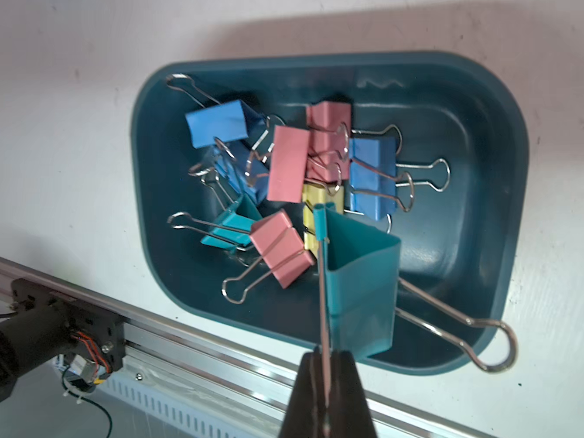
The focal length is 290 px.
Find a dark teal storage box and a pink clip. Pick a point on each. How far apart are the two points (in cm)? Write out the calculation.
Dark teal storage box: pixel (453, 108), depth ≈ 19.2 cm
Pink clip: pixel (287, 168), depth ≈ 21.5 cm
Difference in the image plane ≈ 11.7 cm
Depth difference = 21.5 - 19.2 = 2.3 cm
Distance = √(difference in the image plane² + depth difference²) = √(11.7² + 2.3²) = 11.9 cm
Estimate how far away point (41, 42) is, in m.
0.311
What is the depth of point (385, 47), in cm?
20.6
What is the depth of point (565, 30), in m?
0.174
